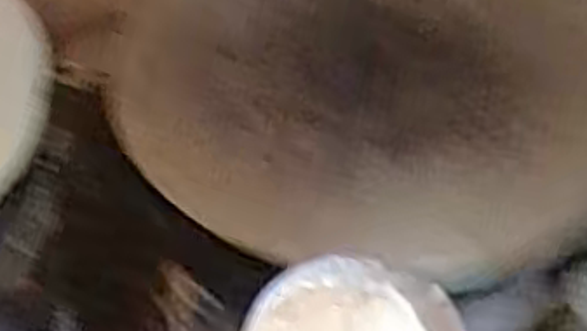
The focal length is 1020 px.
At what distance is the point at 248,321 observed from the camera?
0.461 m

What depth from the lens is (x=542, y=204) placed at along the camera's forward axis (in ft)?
2.283

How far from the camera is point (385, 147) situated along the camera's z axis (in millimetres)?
739

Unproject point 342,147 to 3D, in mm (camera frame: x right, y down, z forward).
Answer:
(34, -13, 730)

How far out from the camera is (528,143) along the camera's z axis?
74.2 cm

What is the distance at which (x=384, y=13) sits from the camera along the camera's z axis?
34.82 inches

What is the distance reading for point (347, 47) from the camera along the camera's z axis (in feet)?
2.854

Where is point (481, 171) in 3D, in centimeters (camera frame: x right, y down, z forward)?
(12.7, 0.3, 71.9)

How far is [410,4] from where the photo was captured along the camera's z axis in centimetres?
87.3

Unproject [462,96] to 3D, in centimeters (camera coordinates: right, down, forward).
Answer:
(12.7, -5.3, 79.3)

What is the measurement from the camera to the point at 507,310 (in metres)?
0.667

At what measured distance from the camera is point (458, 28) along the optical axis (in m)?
0.858
